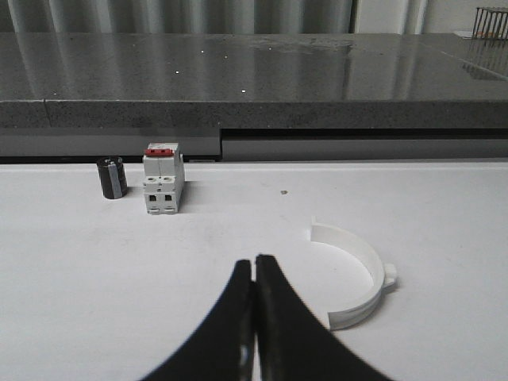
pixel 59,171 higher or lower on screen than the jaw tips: Higher.
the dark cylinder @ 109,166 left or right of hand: Left.
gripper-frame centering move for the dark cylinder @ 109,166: 7 inches left, 3 inches down.
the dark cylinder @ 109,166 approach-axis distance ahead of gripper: 14 inches.
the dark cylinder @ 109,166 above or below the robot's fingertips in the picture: Above.
